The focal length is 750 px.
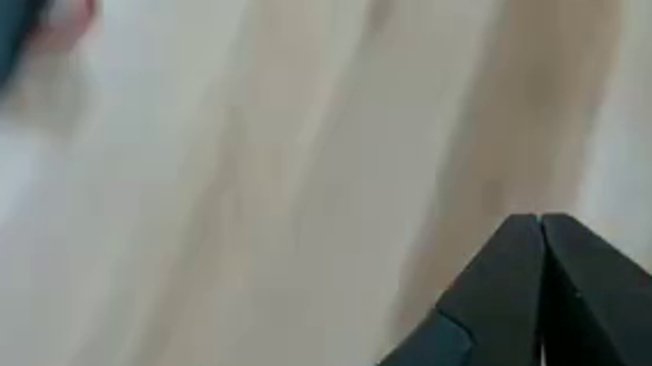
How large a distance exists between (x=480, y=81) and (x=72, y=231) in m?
0.141

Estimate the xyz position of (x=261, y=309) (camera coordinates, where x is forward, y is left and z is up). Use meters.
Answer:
(0.239, 0.018, -0.038)

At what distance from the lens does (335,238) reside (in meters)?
0.241

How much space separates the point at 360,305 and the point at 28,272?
107mm

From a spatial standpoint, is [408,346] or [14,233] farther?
[14,233]

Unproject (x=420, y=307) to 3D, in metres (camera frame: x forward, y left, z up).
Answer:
(0.227, -0.029, -0.037)

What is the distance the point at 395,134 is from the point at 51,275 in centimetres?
11.7

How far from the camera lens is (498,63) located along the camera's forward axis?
247mm

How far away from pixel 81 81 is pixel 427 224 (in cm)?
13.5

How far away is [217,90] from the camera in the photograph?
26.9 cm

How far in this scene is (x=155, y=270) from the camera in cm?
25.1

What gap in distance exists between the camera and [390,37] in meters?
0.260

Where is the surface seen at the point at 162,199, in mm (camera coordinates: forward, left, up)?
(259, 51, -5)

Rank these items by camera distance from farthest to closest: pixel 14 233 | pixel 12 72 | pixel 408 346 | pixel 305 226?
pixel 12 72, pixel 14 233, pixel 305 226, pixel 408 346

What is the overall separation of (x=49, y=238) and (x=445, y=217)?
0.420 ft

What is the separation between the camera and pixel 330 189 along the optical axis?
0.809ft

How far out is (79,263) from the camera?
258mm

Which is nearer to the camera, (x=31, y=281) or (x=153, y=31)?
(x=31, y=281)

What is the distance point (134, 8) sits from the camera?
0.288 meters

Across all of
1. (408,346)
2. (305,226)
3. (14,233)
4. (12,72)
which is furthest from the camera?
(12,72)

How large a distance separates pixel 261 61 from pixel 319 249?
0.237ft

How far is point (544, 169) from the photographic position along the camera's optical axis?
0.231 m

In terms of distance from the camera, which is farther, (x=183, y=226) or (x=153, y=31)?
(x=153, y=31)
